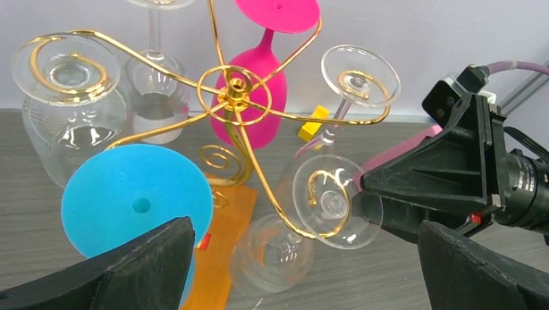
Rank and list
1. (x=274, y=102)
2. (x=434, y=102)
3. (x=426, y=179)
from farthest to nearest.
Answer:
(x=274, y=102) > (x=434, y=102) > (x=426, y=179)

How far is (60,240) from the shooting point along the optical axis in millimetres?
512

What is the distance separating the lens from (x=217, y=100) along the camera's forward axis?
0.306m

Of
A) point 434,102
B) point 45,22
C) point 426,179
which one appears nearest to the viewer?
point 426,179

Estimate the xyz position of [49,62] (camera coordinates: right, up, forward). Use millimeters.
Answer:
(-134, 55, 248)

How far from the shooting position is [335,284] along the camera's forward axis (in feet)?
1.900

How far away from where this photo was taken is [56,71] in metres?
0.247

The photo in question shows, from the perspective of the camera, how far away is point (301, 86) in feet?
2.328

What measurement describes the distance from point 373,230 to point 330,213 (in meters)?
0.032

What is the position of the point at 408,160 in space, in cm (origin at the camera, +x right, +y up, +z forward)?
(9.1, -0.4, 25.4)

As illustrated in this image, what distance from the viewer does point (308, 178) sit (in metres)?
0.253

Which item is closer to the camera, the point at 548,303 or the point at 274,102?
the point at 548,303

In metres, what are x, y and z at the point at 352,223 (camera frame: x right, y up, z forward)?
(0.052, -0.046, 0.250)

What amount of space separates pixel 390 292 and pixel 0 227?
54.9cm

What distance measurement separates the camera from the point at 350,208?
0.253 meters

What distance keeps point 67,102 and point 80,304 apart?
0.629 feet

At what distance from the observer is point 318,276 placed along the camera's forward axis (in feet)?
1.899

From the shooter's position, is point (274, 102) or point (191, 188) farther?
point (274, 102)

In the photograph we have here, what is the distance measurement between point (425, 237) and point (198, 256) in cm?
43.7

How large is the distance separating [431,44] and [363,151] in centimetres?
23.2

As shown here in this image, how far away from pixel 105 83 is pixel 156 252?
0.557 feet

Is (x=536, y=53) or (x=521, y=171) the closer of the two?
(x=521, y=171)

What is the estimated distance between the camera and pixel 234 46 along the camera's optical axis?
60.4 centimetres
